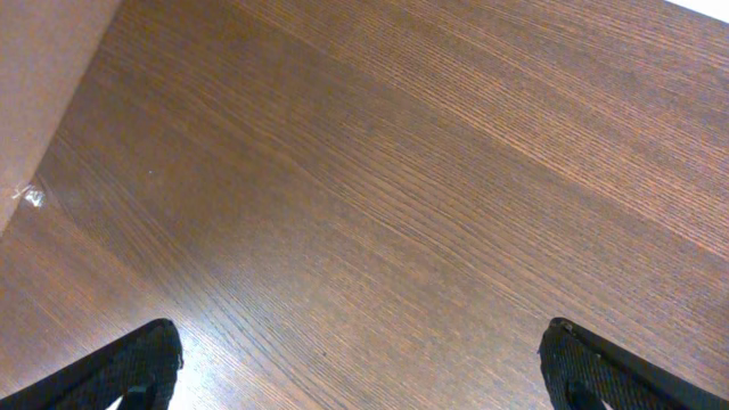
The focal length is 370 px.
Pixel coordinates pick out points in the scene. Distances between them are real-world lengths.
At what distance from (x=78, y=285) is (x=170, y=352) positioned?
15.39 inches

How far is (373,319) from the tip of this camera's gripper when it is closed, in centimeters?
22.6

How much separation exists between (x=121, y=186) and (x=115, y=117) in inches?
2.89

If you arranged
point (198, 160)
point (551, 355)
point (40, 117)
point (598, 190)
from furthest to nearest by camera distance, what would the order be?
point (40, 117)
point (198, 160)
point (598, 190)
point (551, 355)

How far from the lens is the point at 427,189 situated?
12.13 inches

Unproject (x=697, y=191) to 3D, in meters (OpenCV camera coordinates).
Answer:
(0.241, -0.011, 0.265)

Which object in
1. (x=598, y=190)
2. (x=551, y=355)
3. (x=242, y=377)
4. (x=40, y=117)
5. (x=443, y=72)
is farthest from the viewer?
(x=40, y=117)

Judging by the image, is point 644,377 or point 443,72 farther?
point 443,72

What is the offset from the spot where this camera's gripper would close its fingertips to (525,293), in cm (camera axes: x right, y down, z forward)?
(12.6, 3.4, 19.1)

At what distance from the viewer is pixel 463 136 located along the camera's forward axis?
0.30 meters

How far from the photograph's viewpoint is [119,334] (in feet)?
1.21

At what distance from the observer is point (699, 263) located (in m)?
0.26

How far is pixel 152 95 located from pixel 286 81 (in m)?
0.15

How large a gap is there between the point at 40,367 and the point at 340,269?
35.1 cm

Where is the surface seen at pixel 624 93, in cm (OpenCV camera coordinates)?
(19.8, -8.6, 27.9)

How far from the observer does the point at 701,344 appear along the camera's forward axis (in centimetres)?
25.9

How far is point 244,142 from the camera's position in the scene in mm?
349

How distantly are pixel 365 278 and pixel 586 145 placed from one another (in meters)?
0.20

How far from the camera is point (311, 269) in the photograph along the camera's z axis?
12.86 inches

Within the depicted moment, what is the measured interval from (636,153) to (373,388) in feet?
0.91

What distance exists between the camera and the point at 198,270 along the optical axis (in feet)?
1.16

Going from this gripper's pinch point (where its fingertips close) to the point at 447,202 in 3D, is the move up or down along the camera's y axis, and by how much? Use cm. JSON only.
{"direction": "up", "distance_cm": 3.7}

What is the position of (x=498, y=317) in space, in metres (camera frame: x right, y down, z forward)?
(0.105, 0.087, 0.290)

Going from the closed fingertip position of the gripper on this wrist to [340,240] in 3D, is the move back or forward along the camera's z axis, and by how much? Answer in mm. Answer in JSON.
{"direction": "forward", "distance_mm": 227}

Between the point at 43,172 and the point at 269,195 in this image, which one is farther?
the point at 43,172

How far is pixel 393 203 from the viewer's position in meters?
0.31
